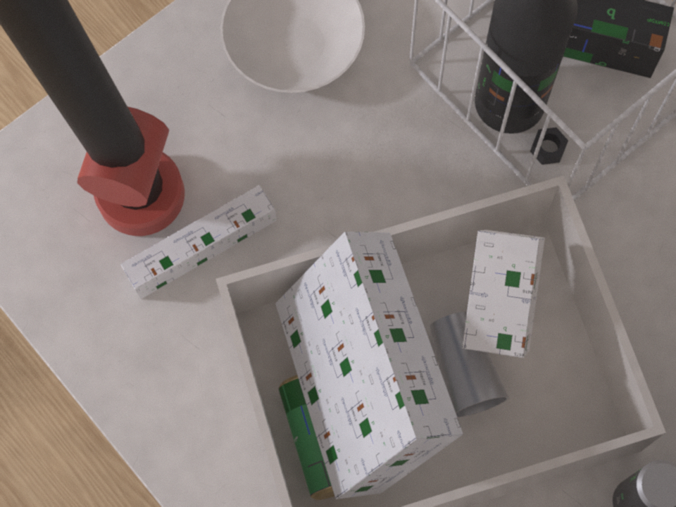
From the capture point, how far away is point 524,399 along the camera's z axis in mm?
1415

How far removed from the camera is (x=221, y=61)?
5.115ft

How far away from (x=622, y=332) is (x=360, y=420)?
0.970 feet

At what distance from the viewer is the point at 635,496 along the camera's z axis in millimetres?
1269

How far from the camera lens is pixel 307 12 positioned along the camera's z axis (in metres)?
1.574

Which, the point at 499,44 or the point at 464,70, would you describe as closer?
the point at 499,44

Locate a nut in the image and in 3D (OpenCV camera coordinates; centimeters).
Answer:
[555,138], at (26.3, -14.0, 150.7)

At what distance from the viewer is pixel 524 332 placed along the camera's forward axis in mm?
1289

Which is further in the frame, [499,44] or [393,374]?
[499,44]

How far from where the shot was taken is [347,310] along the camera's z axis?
129.1cm

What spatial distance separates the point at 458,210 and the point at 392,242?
0.300 feet

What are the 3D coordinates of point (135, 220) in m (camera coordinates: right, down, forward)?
(-0.237, -0.038, 1.456)

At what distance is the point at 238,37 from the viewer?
154.6cm

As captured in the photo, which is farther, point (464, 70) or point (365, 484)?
point (464, 70)

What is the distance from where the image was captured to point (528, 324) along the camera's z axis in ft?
4.252

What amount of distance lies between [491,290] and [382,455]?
0.207 metres

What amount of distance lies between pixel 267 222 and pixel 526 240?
1.110 ft

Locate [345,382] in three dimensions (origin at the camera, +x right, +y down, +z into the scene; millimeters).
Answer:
(8, 134, 1293)
